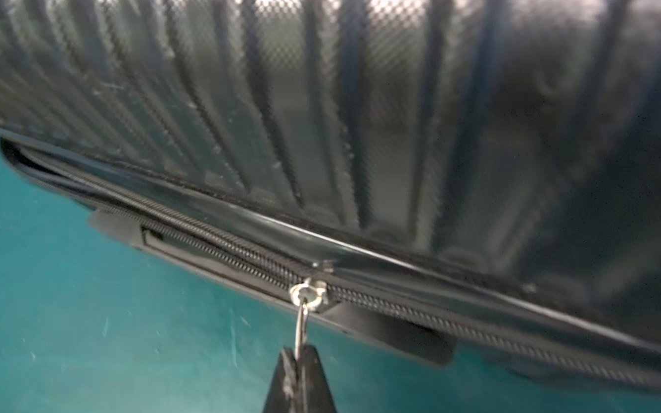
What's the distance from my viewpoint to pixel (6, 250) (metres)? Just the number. 0.290
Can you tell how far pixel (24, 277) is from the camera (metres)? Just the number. 0.273
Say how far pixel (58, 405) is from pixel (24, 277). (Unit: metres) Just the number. 0.123
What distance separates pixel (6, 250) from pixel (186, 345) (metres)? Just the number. 0.229
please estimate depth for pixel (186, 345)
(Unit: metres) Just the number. 0.232
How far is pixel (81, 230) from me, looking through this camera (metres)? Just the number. 0.290
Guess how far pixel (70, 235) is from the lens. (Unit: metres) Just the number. 0.288
